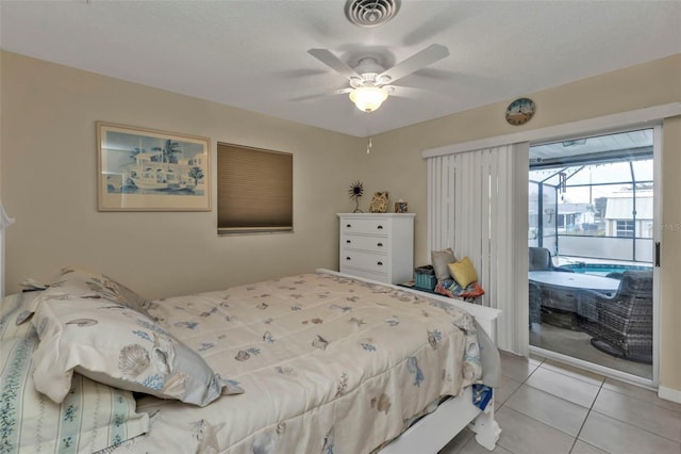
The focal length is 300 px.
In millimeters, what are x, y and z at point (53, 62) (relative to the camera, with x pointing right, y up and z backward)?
(-2130, 1221, -2250)

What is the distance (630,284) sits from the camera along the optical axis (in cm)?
250

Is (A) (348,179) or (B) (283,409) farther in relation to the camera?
(A) (348,179)

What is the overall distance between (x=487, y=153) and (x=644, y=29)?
53.7 inches

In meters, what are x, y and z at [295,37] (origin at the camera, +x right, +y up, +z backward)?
(-0.29, 1.20, -1.93)

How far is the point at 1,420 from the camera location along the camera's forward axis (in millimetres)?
683

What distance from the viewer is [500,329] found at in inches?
119

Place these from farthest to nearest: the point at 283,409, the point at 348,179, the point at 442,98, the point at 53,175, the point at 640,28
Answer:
the point at 348,179 → the point at 442,98 → the point at 53,175 → the point at 640,28 → the point at 283,409

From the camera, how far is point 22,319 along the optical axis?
3.60 ft

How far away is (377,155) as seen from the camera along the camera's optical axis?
4.22 m

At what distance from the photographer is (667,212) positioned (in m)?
2.22

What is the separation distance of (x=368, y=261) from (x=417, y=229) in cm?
74

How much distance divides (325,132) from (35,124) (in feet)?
8.87

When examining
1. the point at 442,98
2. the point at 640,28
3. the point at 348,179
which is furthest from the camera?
the point at 348,179

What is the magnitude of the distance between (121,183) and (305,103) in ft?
5.96

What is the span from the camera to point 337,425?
1092 mm

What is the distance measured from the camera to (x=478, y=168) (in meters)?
3.16

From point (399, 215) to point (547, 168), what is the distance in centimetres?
151

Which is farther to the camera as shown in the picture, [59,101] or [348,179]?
[348,179]

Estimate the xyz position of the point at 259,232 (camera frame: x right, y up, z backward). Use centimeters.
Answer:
(-91, -7, -340)

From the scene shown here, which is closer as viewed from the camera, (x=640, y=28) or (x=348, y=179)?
(x=640, y=28)

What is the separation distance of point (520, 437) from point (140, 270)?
311 cm

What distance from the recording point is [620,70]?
7.75 feet
